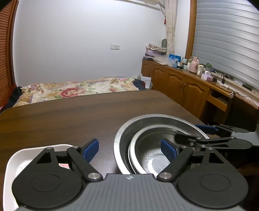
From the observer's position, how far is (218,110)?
1.282 meters

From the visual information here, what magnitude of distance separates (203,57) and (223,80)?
57.5 centimetres

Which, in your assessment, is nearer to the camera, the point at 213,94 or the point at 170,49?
the point at 213,94

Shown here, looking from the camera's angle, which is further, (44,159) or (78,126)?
(78,126)

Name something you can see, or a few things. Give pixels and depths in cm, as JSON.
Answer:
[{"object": "desk", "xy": [64, 117], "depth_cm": 30.1}]

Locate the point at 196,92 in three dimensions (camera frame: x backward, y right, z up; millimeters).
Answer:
(-1289, 787, 239)

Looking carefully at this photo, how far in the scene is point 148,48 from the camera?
6.902ft

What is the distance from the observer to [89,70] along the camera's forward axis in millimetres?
2015

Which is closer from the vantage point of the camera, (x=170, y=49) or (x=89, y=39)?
(x=89, y=39)

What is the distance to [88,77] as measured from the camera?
2.074m

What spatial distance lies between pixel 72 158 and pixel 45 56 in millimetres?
2253

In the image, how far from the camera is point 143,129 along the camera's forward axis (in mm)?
204

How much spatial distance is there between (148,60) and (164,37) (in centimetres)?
75.5

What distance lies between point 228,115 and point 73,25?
2.343 metres

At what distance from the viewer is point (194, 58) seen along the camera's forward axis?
1.457 m

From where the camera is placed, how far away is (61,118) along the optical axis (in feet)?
0.961

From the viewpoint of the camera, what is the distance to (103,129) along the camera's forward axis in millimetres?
279

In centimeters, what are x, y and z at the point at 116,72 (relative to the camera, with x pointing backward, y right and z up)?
(-225.8, -27.6, 78.6)
